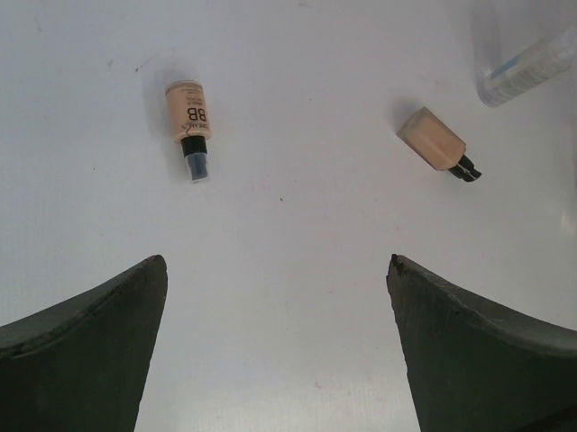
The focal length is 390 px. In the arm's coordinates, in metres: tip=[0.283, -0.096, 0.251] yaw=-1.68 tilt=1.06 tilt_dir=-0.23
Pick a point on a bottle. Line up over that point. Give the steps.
Bottle: at (544, 60)
Where the gripper would land: (227, 274)
Error right in the image ≈ 0.314 m
Error up in the image ≈ 0.217 m
Image right, in the arm's axes = (cos(yaw), sin(yaw)) = (cos(-1.68), sin(-1.68)) = (-0.109, -0.994)
Image up, in the arm's axes = (-sin(yaw), cos(yaw)) = (0.994, -0.109)
Move = error right · image right + error up · image up = 0.314 · (-0.109, -0.994) + 0.217 · (0.994, -0.109) = (0.181, -0.336) m
New position = tip + move = (0.283, -0.096) + (0.181, -0.336) = (0.464, -0.432) m
Distance to move = √(0.181² + (-0.336)²) = 0.382 m
Already lined up (within 0.02 m)? 0.382 ≥ 0.02, so no
